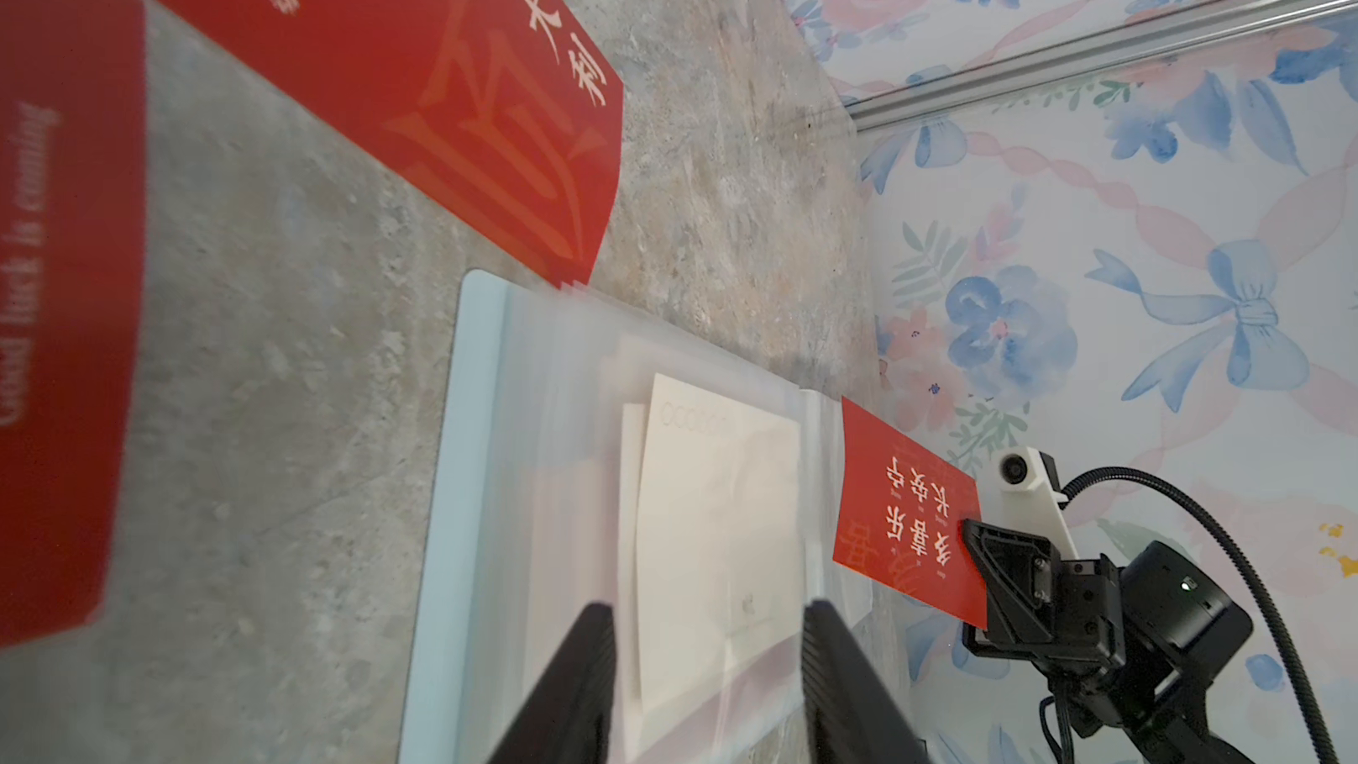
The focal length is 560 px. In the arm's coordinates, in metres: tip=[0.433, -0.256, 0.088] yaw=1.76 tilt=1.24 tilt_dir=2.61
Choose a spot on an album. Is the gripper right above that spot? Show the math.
Album: at (475, 487)
Going straight down, the gripper lands at: (425, 593)
Error right in the picture ≈ 0.009 m
Error up in the picture ≈ 0.023 m
Picture right, in the arm's axes = (cos(yaw), sin(yaw)) = (cos(1.76), sin(1.76)) = (-0.188, 0.982)
Picture up, in the arm's axes = (-sin(yaw), cos(yaw)) = (-0.982, -0.188)
Move = error right × picture right + error up × picture up = 0.009 × (-0.188, 0.982) + 0.023 × (-0.982, -0.188) = (-0.024, 0.005) m
New position = tip + move = (0.433, -0.256) + (-0.024, 0.005) = (0.409, -0.251) m
Distance to move = √((-0.024)² + 0.005²) = 0.025 m
Lined up (within 0.02 m)? 0.025 ≥ 0.02, so no
